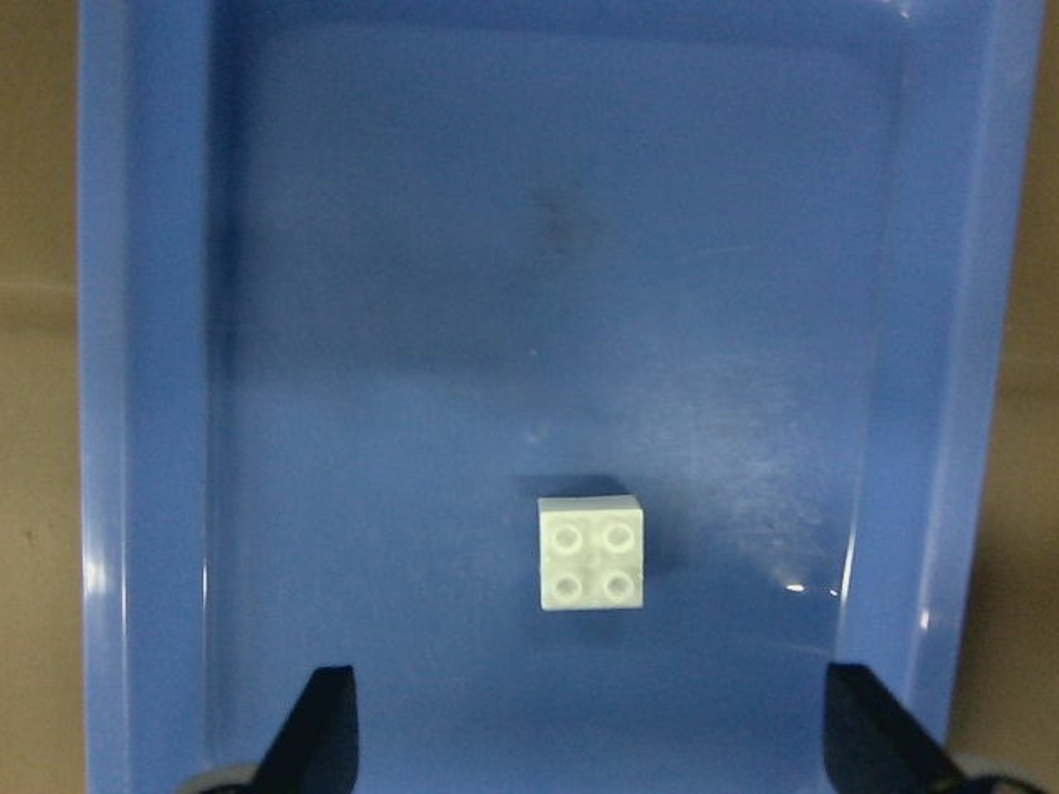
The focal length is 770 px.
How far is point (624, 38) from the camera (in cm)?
27.4
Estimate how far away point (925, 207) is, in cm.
26.1
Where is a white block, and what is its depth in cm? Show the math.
Location: (589, 533)
Endpoints: (539, 554), (642, 551)
Apparent span = √((642 - 539)² + (554 - 551)²) = 103 px
Actual span ≈ 3.6 cm
Distance from the camera = focal length × actual span / apparent span = 770 × 3.6 / 103 = 26.9 cm
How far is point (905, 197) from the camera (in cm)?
26.9
